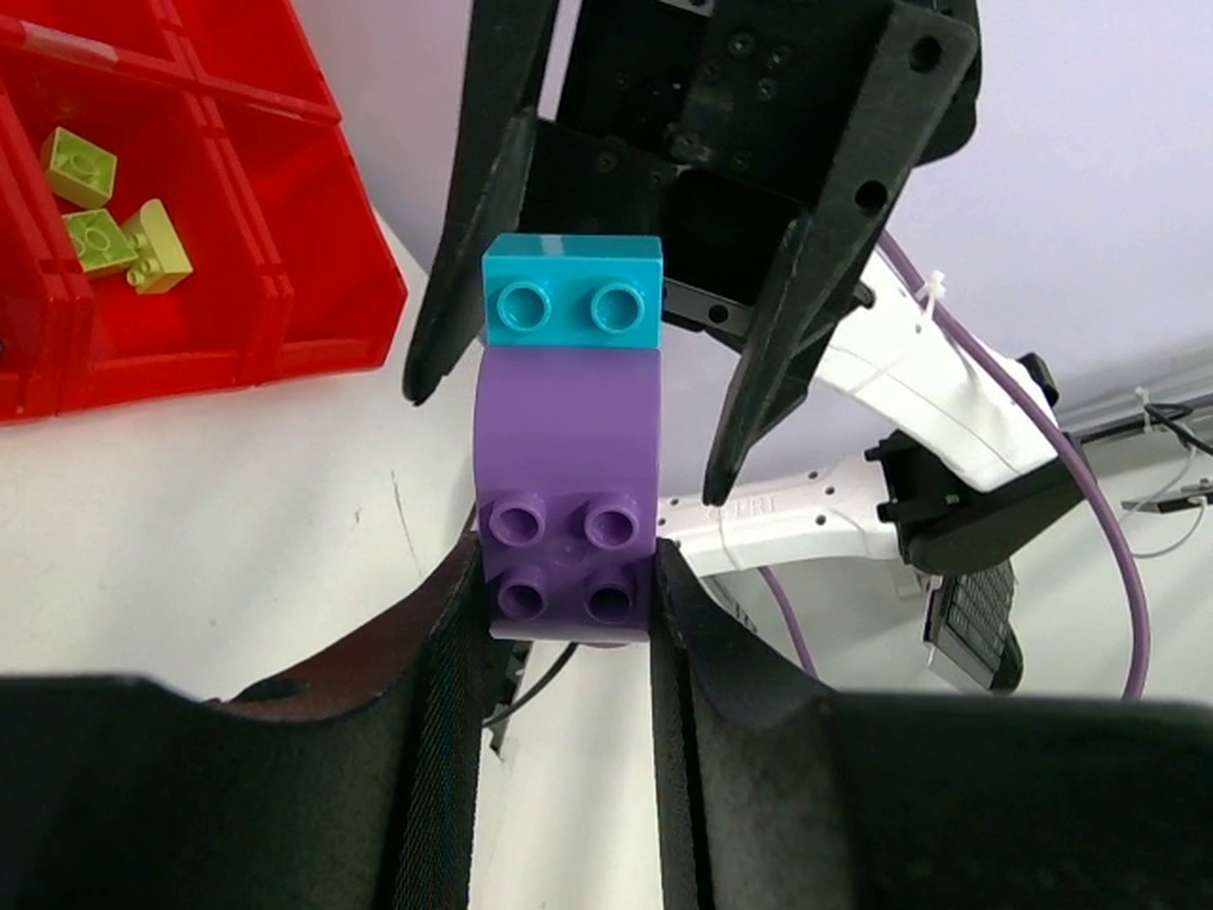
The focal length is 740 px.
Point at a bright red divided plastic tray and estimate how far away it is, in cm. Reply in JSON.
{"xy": [209, 99], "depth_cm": 44.3}
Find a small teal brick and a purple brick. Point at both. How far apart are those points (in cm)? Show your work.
Small teal brick: at (558, 289), depth ≈ 12.3 cm
Purple brick: at (565, 416), depth ≈ 12.3 cm
Offset in the image plane ≈ 2.1 cm
Depth offset = 12.3 - 12.3 = 0.0 cm
Total distance = √(offset in the image plane² + depth offset²) = √(2.1² + 0.0²) = 2.1 cm
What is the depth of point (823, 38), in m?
0.17
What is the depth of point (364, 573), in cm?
53.3
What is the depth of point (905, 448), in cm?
48.2
